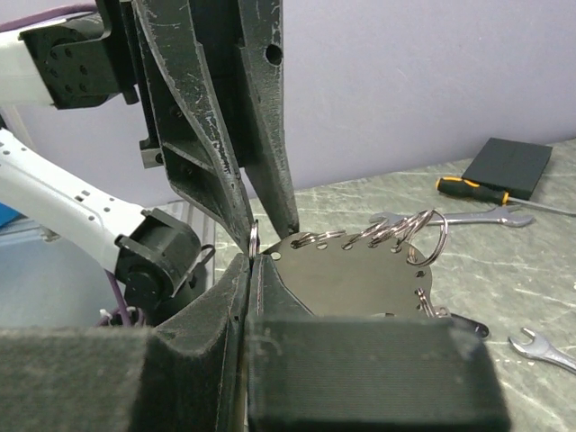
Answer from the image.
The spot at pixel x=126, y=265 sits 390 mm from the camera.
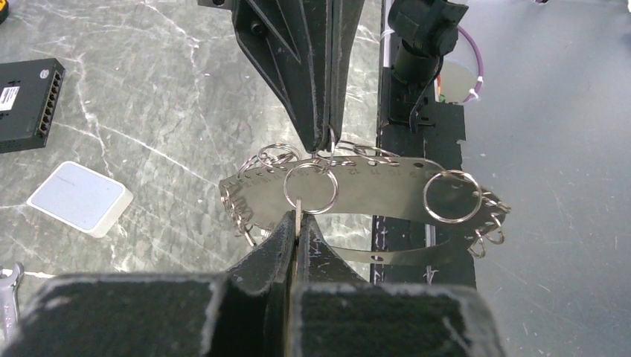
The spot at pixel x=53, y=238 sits 392 mm from the camera.
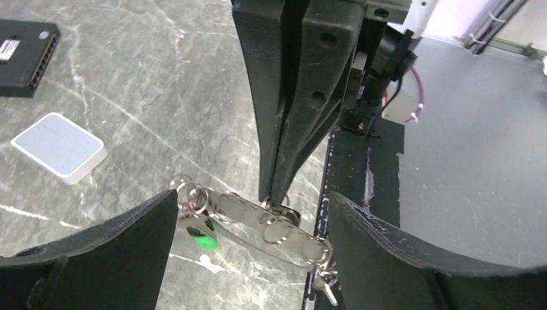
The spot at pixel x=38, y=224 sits 364 mm from the camera.
